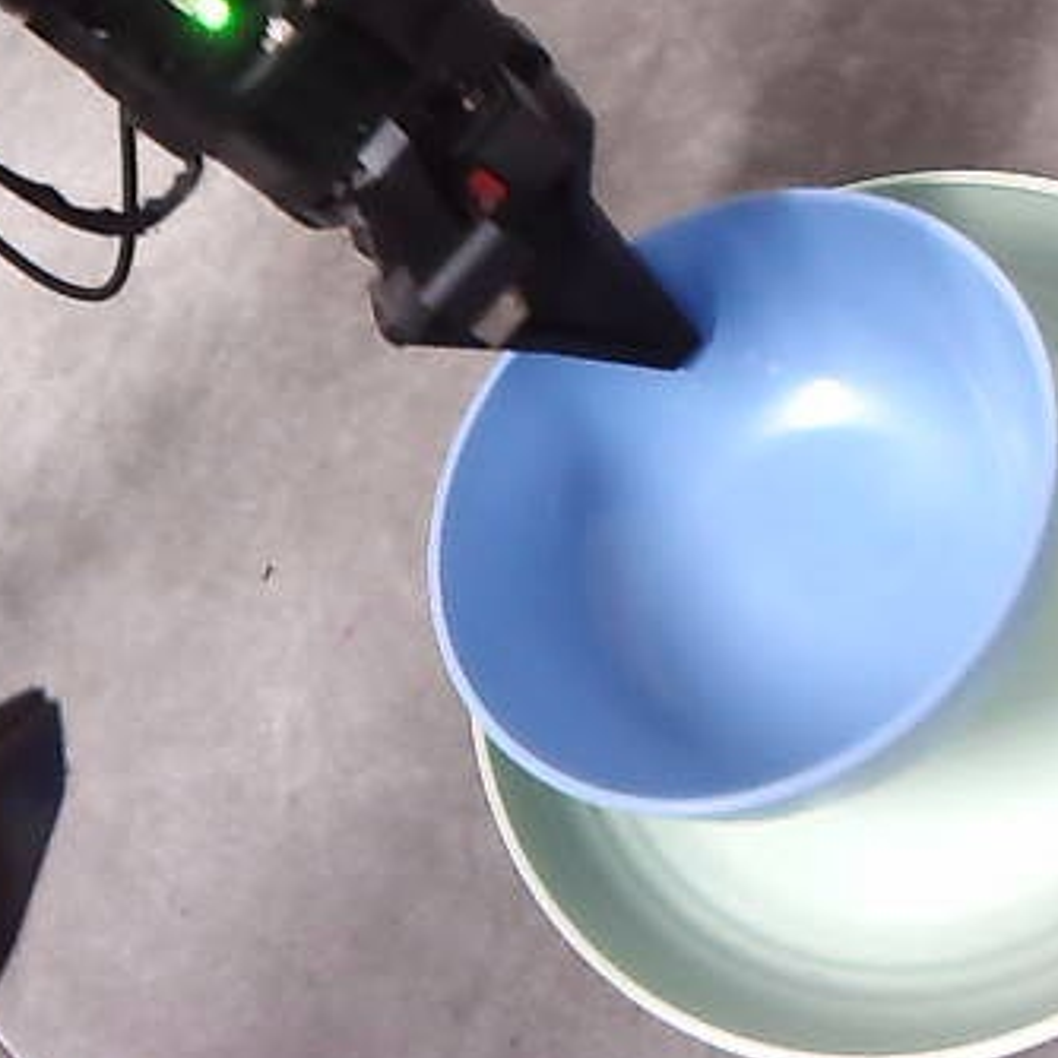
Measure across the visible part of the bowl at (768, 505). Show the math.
True size ≈ 13.7 cm
Edge pixels: (496, 738), (1006, 277)
Apparent size = √((1006 − 496)² + (738 − 277)²) = 687 px
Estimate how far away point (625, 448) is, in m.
0.348
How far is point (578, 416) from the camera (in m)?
0.344
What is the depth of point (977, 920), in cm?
28.8
